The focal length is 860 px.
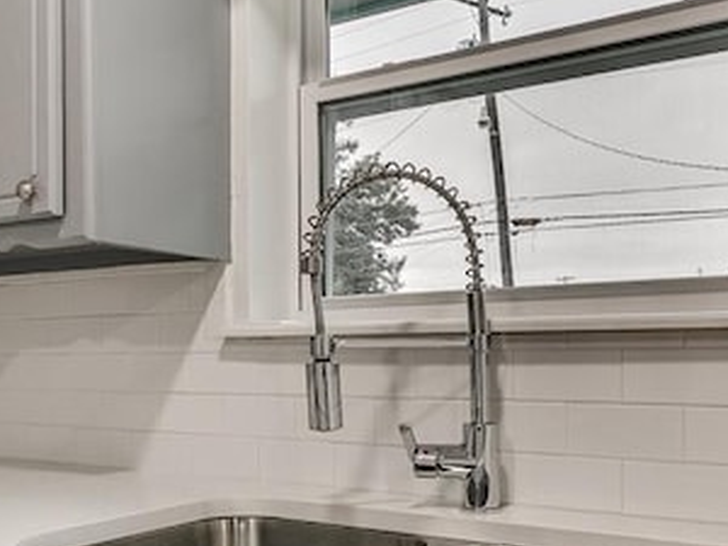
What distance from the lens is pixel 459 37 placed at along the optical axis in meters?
1.64

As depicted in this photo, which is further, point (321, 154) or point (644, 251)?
point (321, 154)

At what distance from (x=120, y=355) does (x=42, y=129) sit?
1.73 ft

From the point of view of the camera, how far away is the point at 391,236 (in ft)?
5.43

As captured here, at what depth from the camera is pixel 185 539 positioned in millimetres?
1390

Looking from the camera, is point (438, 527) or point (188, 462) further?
point (188, 462)

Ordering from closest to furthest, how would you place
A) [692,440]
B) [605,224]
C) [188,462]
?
[692,440] → [605,224] → [188,462]

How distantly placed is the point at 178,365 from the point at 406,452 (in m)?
0.56

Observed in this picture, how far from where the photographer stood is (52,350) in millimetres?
1949

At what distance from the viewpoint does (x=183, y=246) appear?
5.24ft

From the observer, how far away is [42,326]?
1972mm

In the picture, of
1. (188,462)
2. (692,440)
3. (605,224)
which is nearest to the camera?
(692,440)

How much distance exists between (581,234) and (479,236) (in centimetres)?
18

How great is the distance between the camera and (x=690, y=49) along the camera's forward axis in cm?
139

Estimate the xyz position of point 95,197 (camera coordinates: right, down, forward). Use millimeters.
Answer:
(-444, -121, 1453)

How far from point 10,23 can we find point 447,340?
0.94 m

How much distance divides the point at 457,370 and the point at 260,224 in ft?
1.76

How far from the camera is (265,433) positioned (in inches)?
62.9

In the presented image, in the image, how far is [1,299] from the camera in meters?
2.06

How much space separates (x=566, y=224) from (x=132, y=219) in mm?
749

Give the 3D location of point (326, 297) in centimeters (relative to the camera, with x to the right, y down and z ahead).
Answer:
(-7, 5, 169)

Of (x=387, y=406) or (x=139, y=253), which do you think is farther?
(x=139, y=253)

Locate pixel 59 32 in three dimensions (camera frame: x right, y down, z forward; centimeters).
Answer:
(-51, -40, 150)
